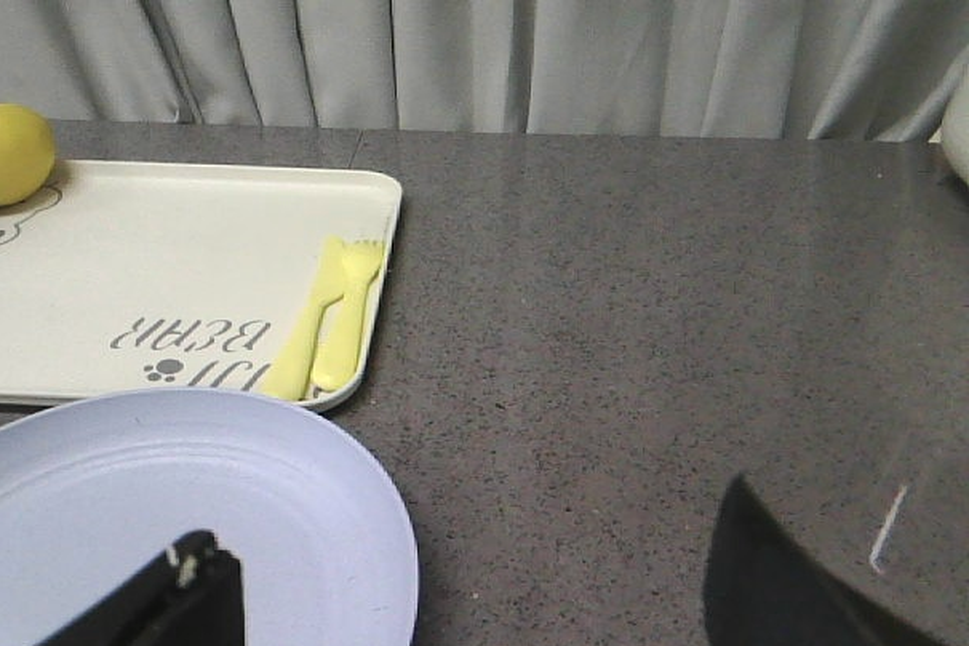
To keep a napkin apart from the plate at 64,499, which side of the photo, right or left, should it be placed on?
right
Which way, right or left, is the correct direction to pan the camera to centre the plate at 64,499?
left
